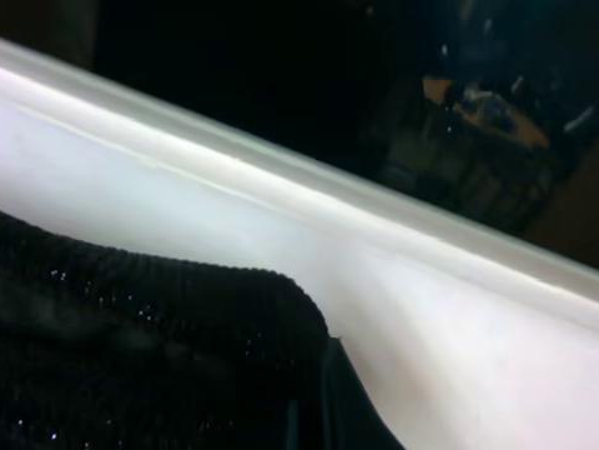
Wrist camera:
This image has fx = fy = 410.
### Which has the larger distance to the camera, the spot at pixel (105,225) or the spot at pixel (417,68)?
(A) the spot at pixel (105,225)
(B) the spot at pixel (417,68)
A

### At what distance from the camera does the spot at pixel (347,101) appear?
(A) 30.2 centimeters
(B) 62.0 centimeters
A

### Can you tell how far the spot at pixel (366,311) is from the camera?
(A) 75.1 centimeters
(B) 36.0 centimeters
B

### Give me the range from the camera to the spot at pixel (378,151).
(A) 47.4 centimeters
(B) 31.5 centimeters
B

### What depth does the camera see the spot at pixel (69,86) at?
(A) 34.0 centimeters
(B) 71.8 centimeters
A

